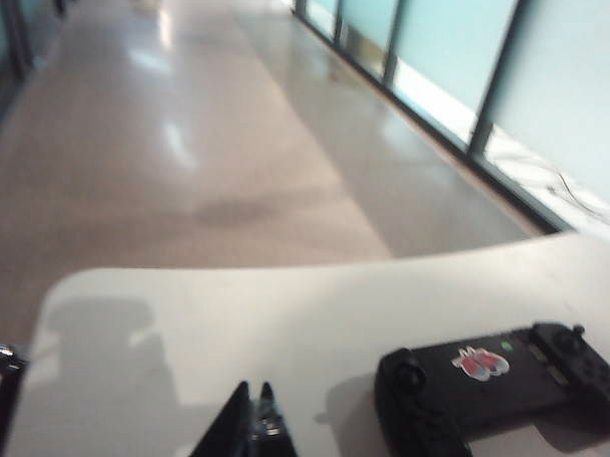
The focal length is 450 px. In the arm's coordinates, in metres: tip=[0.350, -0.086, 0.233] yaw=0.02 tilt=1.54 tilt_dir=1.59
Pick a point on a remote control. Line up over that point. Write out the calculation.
Remote control: pixel (489, 387)
Spot straight below the gripper: below the picture
Gap right in the picture ≈ 0.186 m
Gap up in the picture ≈ 0.206 m
Picture right, in the arm's axes = (cos(yaw), sin(yaw)) = (cos(0.02), sin(0.02)) = (1.000, 0.020)
Picture up, in the arm's axes = (-sin(yaw), cos(yaw)) = (-0.020, 1.000)
Move = gap right · picture right + gap up · picture up = 0.186 · (1.000, 0.020) + 0.206 · (-0.020, 1.000) = (0.182, 0.210) m
Target = tip + move = (0.350, -0.086) + (0.182, 0.210) = (0.532, 0.124) m
Distance to move = √(0.182² + 0.210²) = 0.278 m
Lined up to begin with (within 0.02 m)? 0.278 ≥ 0.02, so no
